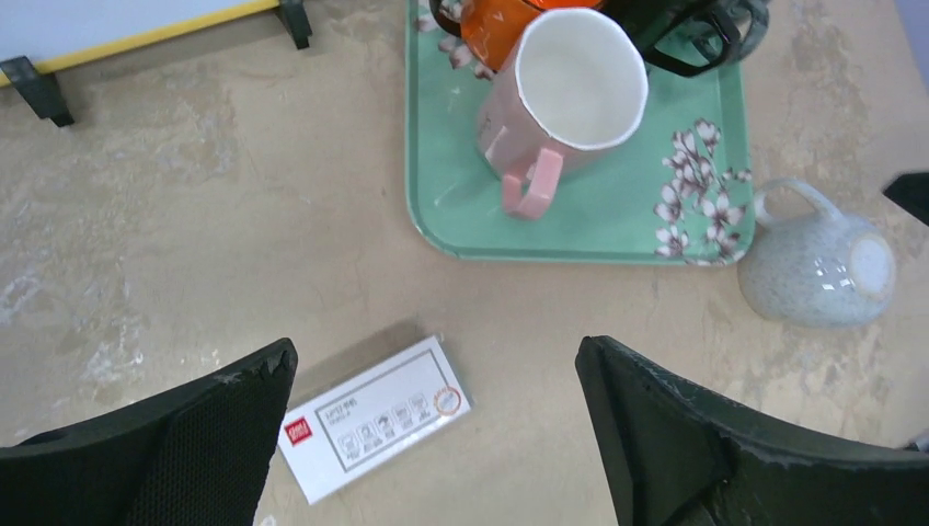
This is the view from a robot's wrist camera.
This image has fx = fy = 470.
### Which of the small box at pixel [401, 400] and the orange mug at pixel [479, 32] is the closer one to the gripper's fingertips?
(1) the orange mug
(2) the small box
(2)

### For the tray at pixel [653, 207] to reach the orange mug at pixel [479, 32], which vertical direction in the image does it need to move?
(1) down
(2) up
(2)

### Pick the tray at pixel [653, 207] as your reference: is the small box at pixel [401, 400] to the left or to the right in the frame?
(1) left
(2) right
(1)

